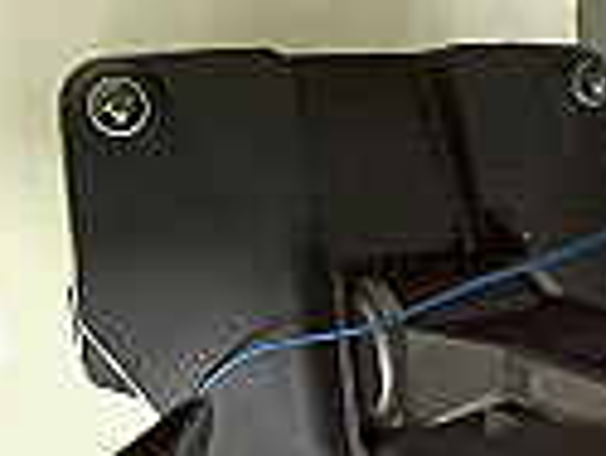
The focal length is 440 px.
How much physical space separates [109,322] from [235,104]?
23.3cm

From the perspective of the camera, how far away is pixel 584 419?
22.3 centimetres

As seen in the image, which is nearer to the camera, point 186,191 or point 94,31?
point 186,191

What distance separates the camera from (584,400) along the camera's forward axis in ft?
0.720

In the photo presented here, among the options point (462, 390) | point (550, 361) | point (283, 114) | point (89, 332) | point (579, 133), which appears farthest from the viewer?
point (579, 133)

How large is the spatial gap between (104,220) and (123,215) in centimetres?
1.7

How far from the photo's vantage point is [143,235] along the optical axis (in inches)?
15.31

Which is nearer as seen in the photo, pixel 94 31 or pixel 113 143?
pixel 113 143

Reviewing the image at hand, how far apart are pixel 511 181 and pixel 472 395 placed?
0.289m

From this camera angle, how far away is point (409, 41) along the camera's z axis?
81.1 centimetres

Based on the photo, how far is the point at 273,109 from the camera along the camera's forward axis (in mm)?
432

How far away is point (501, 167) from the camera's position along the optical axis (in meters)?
0.505

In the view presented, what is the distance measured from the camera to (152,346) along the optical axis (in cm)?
37.9

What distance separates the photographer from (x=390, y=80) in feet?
1.728

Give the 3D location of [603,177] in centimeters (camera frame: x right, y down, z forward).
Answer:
(35.6, -6.1, 55.2)

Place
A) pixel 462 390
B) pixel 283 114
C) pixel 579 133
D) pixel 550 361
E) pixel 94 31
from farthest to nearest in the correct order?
pixel 94 31, pixel 579 133, pixel 283 114, pixel 462 390, pixel 550 361

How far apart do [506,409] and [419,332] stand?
0.070 meters

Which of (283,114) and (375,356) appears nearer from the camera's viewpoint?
(375,356)

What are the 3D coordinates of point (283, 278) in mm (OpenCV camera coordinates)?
(-18, 47, 408)

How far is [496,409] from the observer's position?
29.3cm

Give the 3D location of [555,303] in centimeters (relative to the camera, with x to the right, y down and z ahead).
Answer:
(20.2, 6.0, 37.0)

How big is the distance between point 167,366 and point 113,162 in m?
0.188

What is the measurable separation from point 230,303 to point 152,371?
8.8 centimetres
